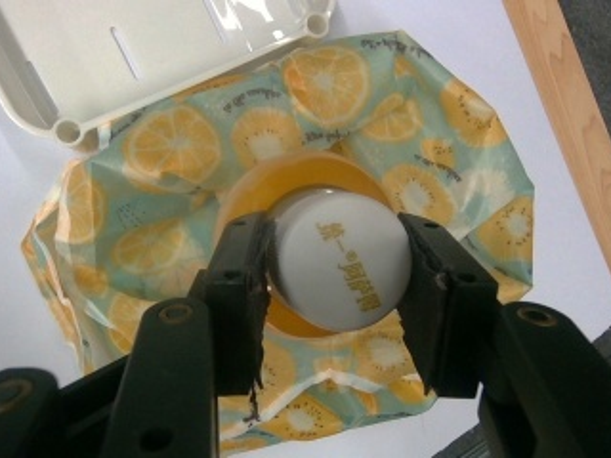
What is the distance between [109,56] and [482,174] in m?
0.239

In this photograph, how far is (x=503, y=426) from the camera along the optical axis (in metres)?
0.068

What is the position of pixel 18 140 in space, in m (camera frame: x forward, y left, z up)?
(0.250, 0.179, 0.055)

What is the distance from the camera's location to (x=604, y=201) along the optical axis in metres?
0.393

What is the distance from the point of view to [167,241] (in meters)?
0.267

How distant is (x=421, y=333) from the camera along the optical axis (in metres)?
0.087

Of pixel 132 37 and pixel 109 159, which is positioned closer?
pixel 109 159

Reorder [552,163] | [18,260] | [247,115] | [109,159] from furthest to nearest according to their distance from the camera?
[552,163], [18,260], [247,115], [109,159]

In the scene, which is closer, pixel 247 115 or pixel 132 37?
pixel 247 115

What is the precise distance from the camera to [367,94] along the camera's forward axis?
24.0 cm

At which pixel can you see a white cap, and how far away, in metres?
[335, 260], 0.089 metres

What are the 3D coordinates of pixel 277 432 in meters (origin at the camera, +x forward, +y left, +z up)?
(0.240, 0.016, -0.118)

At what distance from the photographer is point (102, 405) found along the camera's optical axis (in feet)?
0.212

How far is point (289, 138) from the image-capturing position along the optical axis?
0.775 ft

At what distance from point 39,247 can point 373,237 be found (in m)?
0.209

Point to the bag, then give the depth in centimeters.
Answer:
[174, 144], 20.1 centimeters

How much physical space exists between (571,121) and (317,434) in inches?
13.67

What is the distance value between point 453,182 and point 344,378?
0.129 meters

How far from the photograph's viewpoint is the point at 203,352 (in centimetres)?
6.0
